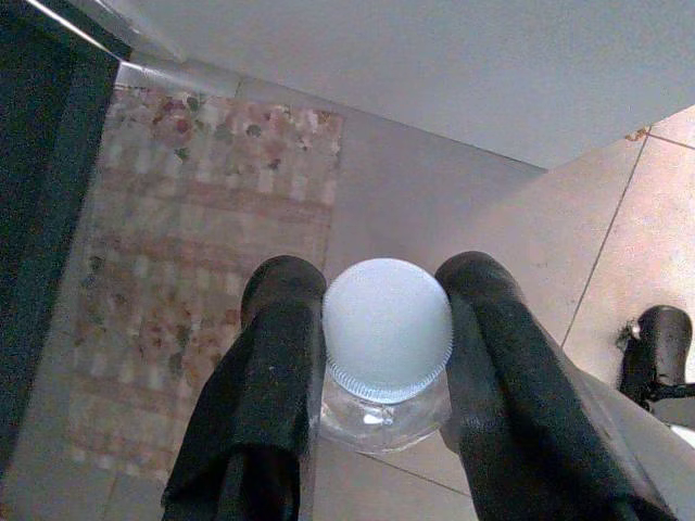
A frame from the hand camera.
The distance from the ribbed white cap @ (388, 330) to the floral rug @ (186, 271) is 68.6 centimetres.
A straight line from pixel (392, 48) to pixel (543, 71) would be 12.9 centimetres long.
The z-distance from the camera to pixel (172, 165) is 70.1 centimetres.
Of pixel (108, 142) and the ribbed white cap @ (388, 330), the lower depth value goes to the ribbed white cap @ (388, 330).
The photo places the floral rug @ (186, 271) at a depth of 71.2 centimetres.
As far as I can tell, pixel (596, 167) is 63.4 centimetres from the camera.
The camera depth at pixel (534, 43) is 30.3 centimetres.
